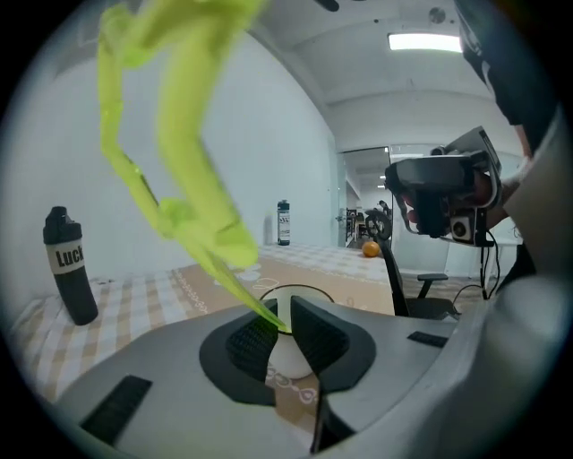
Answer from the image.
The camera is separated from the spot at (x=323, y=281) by 1.2 feet.
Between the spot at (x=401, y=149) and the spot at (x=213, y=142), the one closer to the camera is the spot at (x=213, y=142).
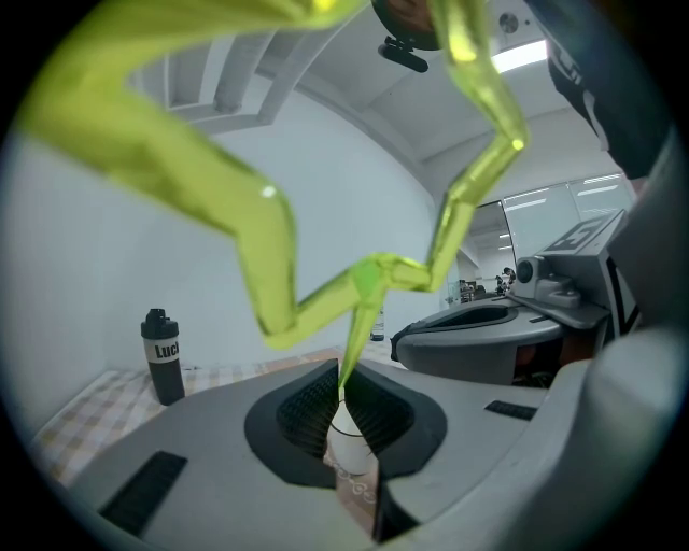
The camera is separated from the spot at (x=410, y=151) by 7.8 feet.
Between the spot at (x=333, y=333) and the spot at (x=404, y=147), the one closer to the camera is the spot at (x=333, y=333).
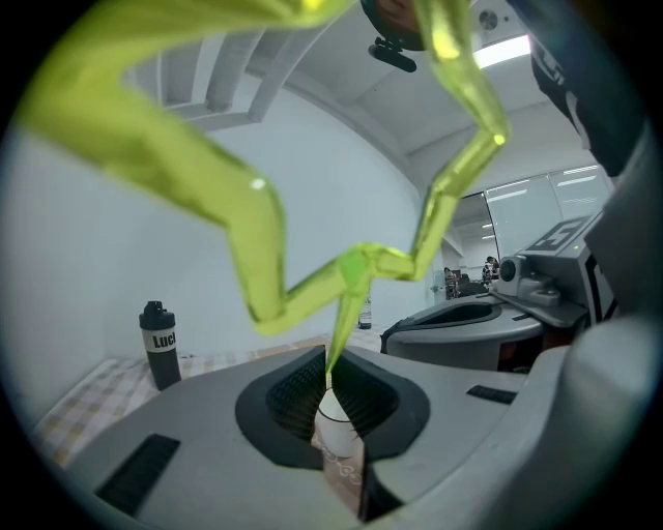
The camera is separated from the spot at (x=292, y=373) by 0.2 feet.
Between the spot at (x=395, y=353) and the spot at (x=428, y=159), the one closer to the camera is the spot at (x=395, y=353).
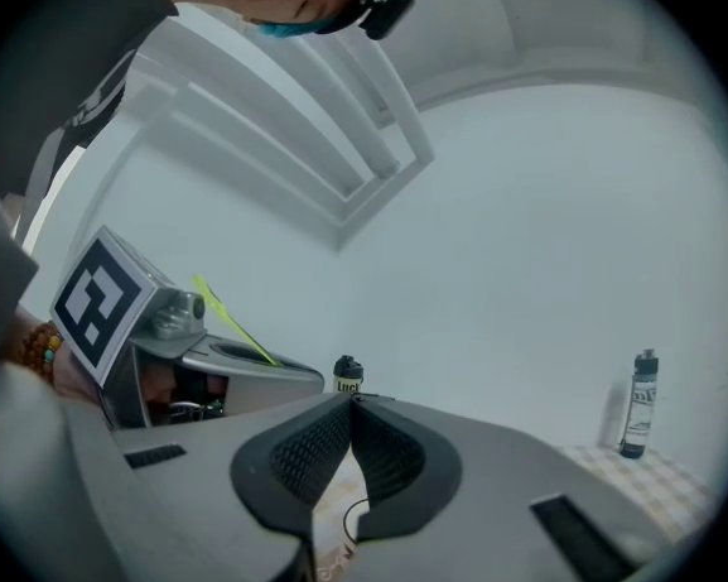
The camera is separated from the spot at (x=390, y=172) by 3.0 feet.
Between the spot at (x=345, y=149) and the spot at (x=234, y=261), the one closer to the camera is the spot at (x=234, y=261).
